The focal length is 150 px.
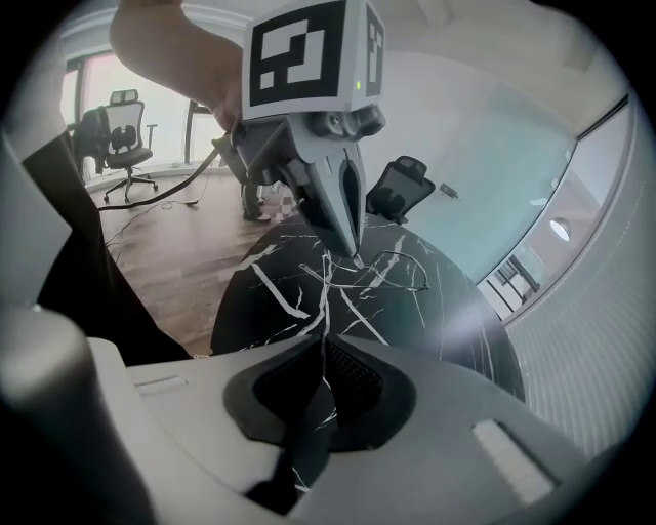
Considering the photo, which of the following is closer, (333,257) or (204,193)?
(333,257)

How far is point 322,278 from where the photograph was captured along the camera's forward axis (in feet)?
0.737

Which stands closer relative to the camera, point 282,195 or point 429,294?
point 429,294

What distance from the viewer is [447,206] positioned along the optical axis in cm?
123.6

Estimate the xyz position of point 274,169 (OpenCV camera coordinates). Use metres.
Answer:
(-0.044, -0.073, 0.113)

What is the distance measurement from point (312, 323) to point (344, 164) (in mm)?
163

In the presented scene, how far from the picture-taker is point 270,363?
0.206 feet

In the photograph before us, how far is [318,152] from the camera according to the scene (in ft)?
0.268

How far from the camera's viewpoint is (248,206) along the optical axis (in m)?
1.271

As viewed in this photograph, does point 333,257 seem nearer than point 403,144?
Yes

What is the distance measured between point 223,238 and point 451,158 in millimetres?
2191

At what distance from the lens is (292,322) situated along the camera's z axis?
0.524 ft

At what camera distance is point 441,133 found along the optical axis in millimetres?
1066

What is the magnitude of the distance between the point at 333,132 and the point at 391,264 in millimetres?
303

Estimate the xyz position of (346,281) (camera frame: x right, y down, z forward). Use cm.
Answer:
(3.1, 3.6, 23.9)

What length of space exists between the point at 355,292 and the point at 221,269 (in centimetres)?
105.7

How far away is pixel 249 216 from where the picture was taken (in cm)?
133.8

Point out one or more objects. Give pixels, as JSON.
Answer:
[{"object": "wire glasses", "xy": [397, 269]}]
